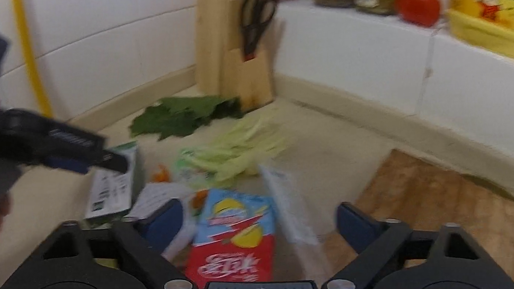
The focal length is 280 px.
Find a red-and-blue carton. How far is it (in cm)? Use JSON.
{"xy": [234, 241], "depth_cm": 20.8}
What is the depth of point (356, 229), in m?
0.11
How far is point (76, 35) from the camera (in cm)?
35.8
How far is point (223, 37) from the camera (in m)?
0.41
